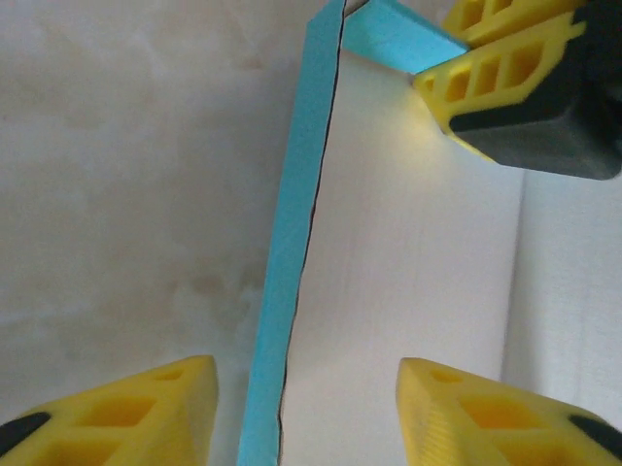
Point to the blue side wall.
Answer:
(293, 243)

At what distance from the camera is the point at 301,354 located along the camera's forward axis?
0.448ft

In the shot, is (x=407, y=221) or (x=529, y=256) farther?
(x=529, y=256)

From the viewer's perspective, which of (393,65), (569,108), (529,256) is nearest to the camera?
(569,108)

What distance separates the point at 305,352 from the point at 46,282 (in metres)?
0.08

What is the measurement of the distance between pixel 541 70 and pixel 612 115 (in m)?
0.02

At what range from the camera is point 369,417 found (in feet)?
0.49

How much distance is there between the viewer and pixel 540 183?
0.624ft

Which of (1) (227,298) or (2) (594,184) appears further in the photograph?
(2) (594,184)

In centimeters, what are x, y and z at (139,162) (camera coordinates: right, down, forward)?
(-5.0, -2.2, 11.5)

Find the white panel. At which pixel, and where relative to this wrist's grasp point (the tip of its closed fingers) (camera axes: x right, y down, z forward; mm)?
(408, 251), offset (42, -28, 63)

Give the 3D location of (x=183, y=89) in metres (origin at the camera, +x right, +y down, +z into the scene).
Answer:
(-0.038, -0.046, 0.120)

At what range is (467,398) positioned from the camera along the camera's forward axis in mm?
70

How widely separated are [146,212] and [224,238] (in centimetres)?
2.5

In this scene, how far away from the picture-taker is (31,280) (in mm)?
103

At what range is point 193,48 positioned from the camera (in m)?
0.12

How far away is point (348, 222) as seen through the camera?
0.475 ft

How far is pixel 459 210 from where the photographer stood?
0.17 meters

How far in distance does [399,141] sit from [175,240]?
95mm
